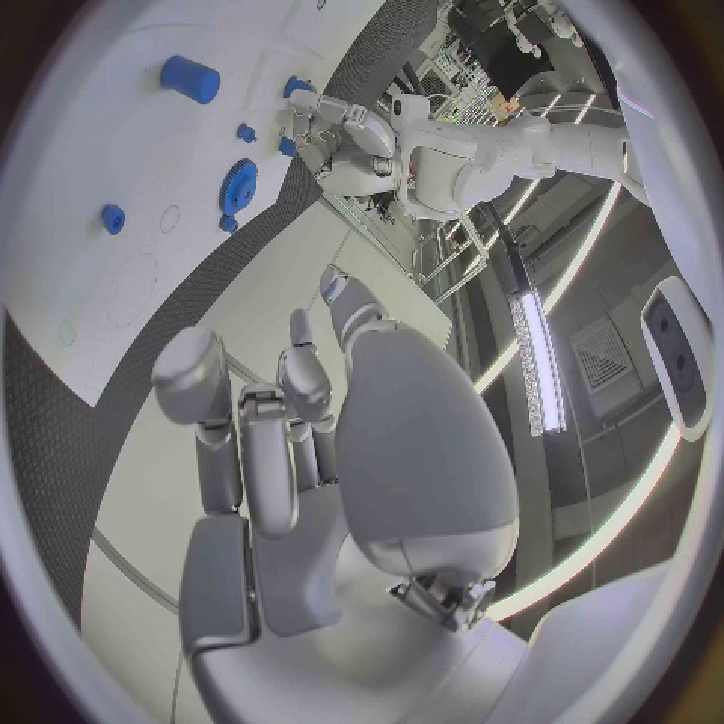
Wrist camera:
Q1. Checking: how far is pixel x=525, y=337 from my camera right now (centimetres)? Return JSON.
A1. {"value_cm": 52.6}

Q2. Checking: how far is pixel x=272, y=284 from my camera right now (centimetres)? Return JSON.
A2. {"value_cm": 109.4}

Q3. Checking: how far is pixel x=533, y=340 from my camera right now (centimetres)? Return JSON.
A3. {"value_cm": 50.8}

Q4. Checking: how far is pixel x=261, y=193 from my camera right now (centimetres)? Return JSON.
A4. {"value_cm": 28.4}

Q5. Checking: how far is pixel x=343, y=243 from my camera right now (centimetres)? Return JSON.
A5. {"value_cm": 130.8}

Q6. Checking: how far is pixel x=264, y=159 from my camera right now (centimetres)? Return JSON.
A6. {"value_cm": 22.0}

